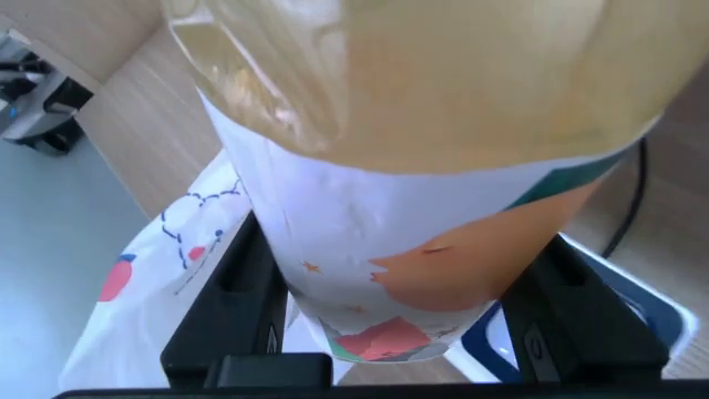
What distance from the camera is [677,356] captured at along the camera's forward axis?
190 mm

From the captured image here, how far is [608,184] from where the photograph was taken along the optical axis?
0.239 meters

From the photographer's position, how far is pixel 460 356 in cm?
22.5

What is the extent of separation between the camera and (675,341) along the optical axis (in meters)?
0.189

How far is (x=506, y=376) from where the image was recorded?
21.0cm
